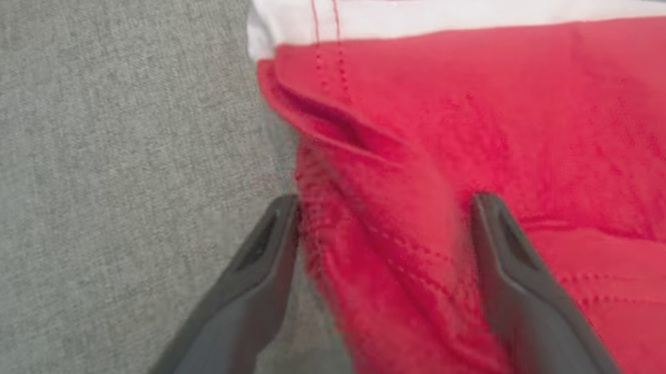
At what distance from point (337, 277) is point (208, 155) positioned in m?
0.055

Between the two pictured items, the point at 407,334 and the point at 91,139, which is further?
the point at 91,139

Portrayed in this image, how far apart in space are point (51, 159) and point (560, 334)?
13.3 cm

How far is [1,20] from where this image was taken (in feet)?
0.480

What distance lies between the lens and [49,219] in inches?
5.02

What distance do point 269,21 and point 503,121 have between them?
57 millimetres

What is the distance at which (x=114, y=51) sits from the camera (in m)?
0.140

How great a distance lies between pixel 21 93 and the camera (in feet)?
0.455

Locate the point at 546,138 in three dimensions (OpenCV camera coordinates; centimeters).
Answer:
(5.1, -1.2, 10.3)

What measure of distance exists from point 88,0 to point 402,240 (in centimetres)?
12.7

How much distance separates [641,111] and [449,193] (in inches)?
2.24

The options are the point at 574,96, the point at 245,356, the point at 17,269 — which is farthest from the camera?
the point at 17,269

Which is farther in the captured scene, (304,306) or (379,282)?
(304,306)

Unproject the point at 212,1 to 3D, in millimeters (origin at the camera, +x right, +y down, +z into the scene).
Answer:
(-38, -59, 144)

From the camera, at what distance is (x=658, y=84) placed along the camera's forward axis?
10.7 centimetres

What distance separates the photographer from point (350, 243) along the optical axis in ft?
0.319

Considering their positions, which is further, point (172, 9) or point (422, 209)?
point (172, 9)

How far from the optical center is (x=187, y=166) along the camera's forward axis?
0.129 meters

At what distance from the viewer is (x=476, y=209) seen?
93 mm

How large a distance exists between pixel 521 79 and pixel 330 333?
0.254ft

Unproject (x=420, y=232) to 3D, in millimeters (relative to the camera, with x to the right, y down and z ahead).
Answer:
(17, 9, 88)

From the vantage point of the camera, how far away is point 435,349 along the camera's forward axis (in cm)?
8.7

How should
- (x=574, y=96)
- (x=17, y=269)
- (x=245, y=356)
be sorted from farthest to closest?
(x=17, y=269), (x=574, y=96), (x=245, y=356)
